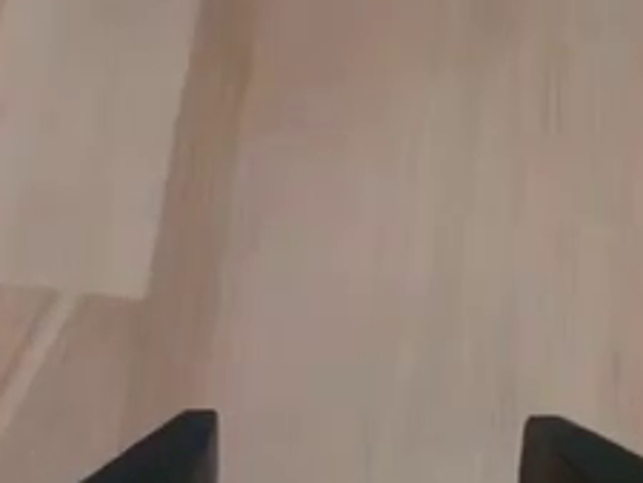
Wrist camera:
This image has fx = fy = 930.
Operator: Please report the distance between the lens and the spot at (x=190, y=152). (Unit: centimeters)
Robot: 20.3 cm
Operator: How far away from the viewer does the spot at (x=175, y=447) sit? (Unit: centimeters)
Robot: 9.1 cm
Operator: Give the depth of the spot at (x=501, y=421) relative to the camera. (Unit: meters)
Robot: 0.182 m
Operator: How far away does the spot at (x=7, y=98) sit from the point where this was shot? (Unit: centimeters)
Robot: 20.8 cm
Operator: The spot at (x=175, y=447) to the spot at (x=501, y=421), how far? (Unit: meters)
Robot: 0.105 m
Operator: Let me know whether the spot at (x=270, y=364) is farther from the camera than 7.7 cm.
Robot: yes
